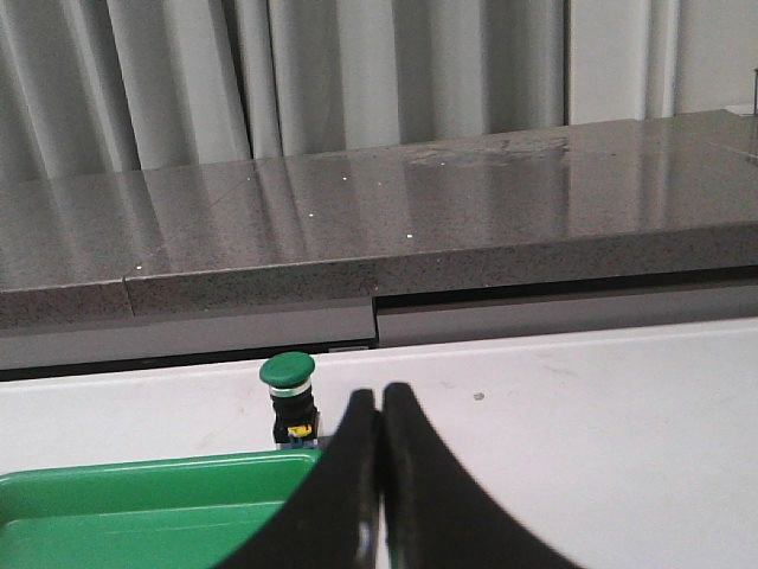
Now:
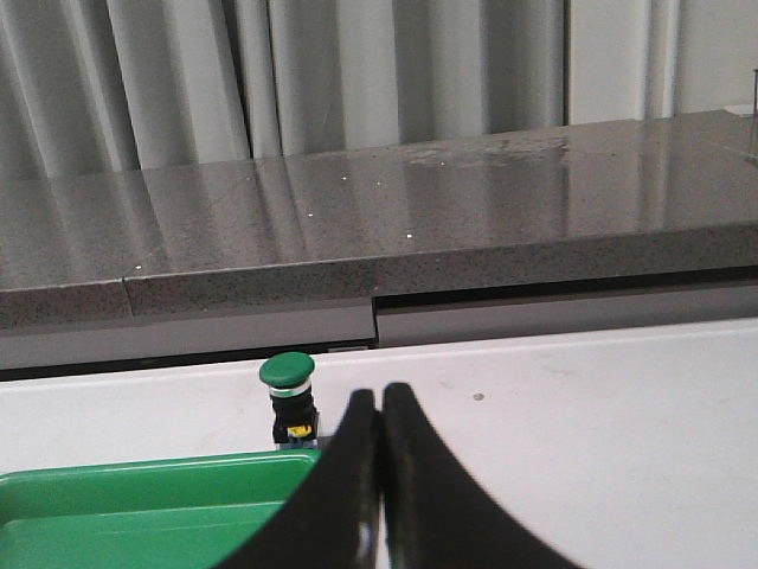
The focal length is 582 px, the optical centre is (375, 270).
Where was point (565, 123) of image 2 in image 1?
[565, 123]
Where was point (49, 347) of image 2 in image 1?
[49, 348]
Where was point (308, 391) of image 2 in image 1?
[308, 391]
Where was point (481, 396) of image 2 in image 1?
[481, 396]
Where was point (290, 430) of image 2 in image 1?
[291, 430]
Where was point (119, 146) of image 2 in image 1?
[119, 147]
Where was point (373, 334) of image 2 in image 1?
[374, 334]
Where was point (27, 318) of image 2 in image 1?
[28, 318]
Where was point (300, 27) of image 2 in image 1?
[300, 28]
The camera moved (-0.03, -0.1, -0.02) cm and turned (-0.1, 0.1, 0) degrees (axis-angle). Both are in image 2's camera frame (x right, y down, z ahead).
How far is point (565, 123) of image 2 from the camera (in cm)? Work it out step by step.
Match in image 1: (565, 123)
Lens distortion: small
Corrected for the turn = (565, 123) rotated by (0.1, -0.1, 0) degrees = (564, 122)
Disparity in x = 564 - 565 = -1 px, too small to triangulate
Depth by eye ~ 110.0 cm
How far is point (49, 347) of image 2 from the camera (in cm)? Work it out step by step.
Match in image 1: (49, 348)
Lens distortion: small
Corrected for the turn = (49, 348) rotated by (0.1, -0.1, 0) degrees = (48, 347)
Disparity in x = 48 - 49 = -1 px, too small to triangulate
Depth by eye ~ 58.3 cm
